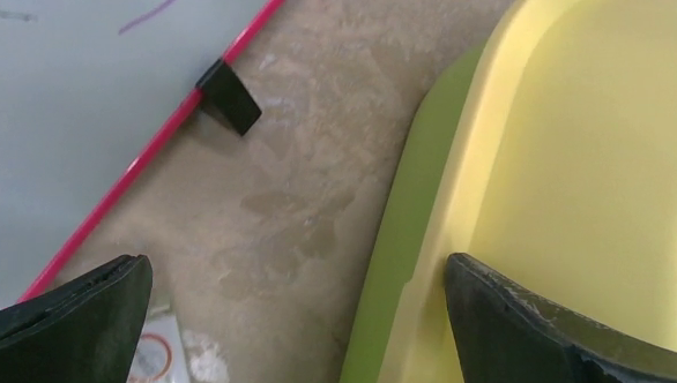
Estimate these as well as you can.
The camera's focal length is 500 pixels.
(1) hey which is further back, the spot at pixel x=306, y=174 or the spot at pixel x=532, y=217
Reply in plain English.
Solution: Measured from the camera, the farther of the spot at pixel x=306, y=174 and the spot at pixel x=532, y=217 is the spot at pixel x=306, y=174.
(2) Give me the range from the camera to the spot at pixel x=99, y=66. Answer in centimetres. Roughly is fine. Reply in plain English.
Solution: Along the camera's viewing axis, the spot at pixel x=99, y=66 is 18 centimetres out.
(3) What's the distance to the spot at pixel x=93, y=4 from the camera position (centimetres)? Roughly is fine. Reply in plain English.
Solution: The spot at pixel x=93, y=4 has a depth from the camera of 17 centimetres.
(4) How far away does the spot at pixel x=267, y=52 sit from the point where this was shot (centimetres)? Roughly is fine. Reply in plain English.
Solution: In camera coordinates, the spot at pixel x=267, y=52 has a depth of 21 centimetres.
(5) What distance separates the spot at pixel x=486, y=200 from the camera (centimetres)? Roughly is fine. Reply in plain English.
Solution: The distance from the camera to the spot at pixel x=486, y=200 is 15 centimetres.
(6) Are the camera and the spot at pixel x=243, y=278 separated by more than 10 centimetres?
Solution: Yep
